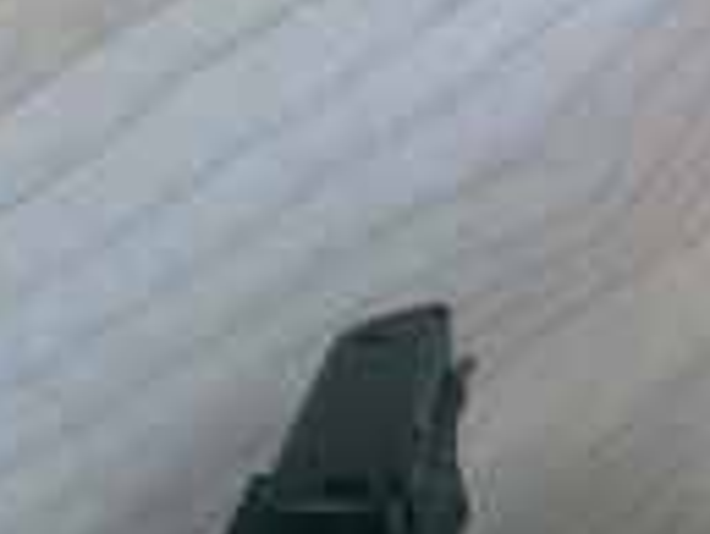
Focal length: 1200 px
**What distance is the point at 96,305 from the camera at? A rough figure will do. Answer in a sentence.**
In camera coordinates, the point at 96,305 has a depth of 13 cm.

**Given 29 cm, is the point at 355,239 nearer the camera than that?**
Yes.

**How far does the point at 211,509 lie from the point of view of this shot? A rough figure will do. Answer in a sentence.**
Along the camera's viewing axis, the point at 211,509 is 12 cm out.

**Which sits in front relative to the camera, the point at 134,382 or the point at 432,344? Answer in a sentence.**
From the camera's viewpoint, the closer of the point at 134,382 and the point at 432,344 is the point at 432,344.

